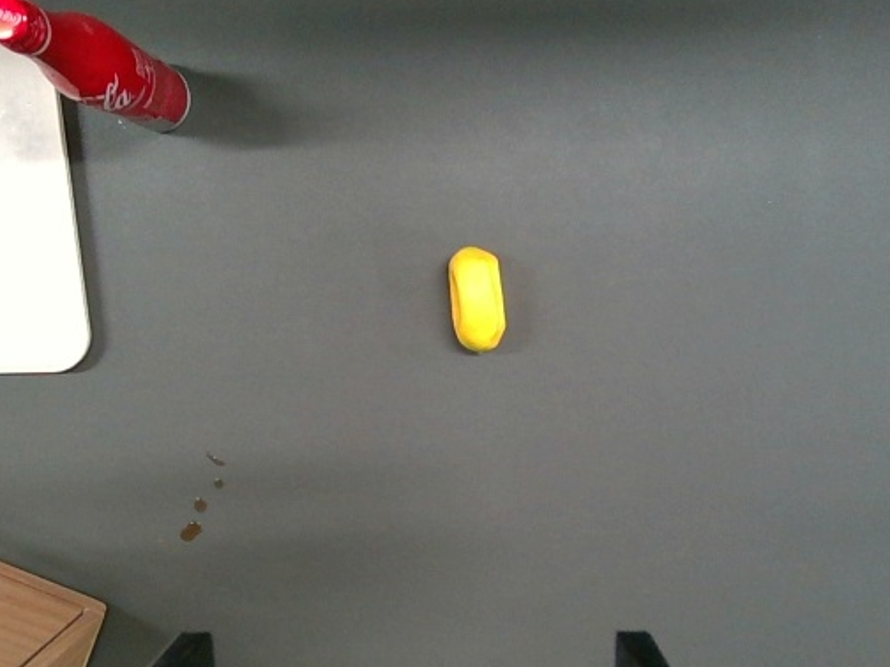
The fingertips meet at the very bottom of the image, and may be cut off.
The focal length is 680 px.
what's the side-to-side gap from the fingers to the coke bottle at (87, 62)
Give it in inches. Just the number. Count right as positive.
-8.4
In the gripper's frame, what's the up/down move from the current aim to the coke bottle at (87, 62) (inches)? Just the number. Positive means down.
-9.1
Along the tool's pointing axis, how far past the tip is the coke bottle at (87, 62) (inches)? Just the number.
11.3
